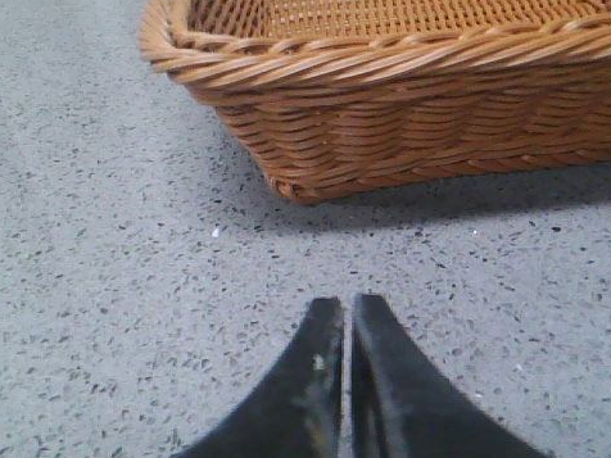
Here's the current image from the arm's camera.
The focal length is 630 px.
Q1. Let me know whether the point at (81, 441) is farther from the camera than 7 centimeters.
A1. Yes.

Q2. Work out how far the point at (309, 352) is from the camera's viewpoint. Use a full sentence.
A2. From where the picture was taken, the point at (309, 352) is about 9.1 centimeters away.

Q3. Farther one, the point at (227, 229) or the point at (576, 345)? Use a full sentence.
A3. Measured from the camera, the farther of the point at (227, 229) and the point at (576, 345) is the point at (227, 229).

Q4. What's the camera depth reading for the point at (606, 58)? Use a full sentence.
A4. Relative to the camera, the point at (606, 58) sits at a depth of 16.5 centimeters.

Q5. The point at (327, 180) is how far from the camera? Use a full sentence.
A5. The camera sees the point at (327, 180) at a depth of 21.1 centimeters.

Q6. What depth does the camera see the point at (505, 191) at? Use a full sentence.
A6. The scene depth at the point at (505, 191) is 21.9 centimeters.

